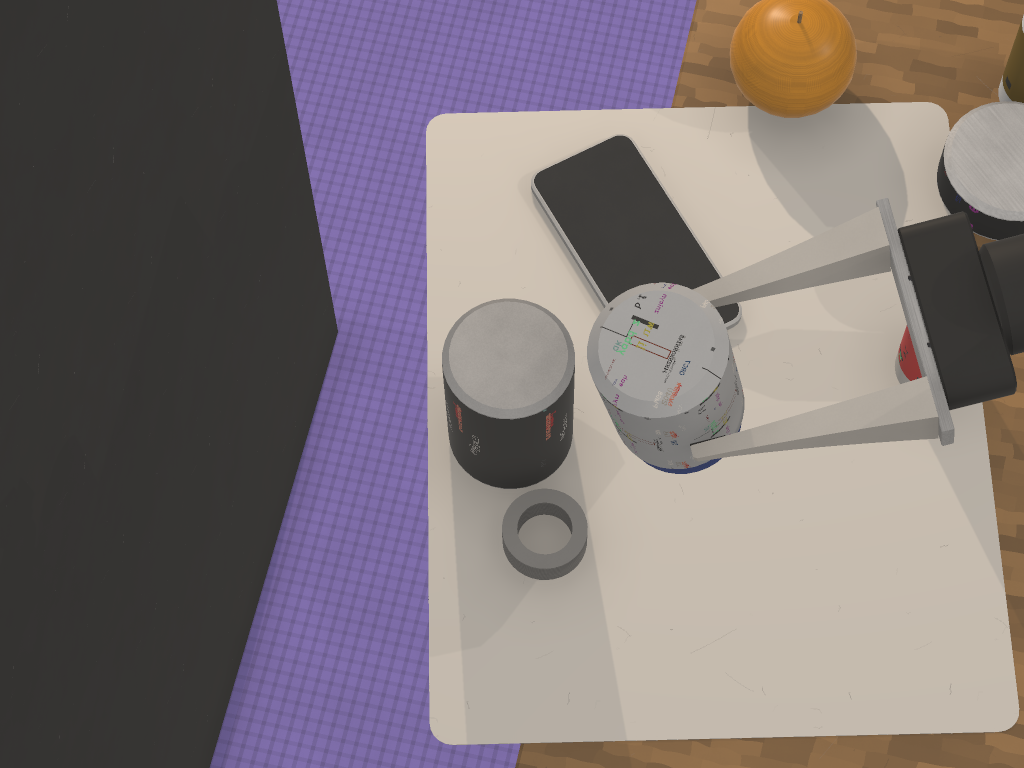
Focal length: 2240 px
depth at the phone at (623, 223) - 1.39 meters
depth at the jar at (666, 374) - 1.00 meters
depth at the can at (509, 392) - 1.23 meters
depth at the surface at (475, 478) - 1.32 meters
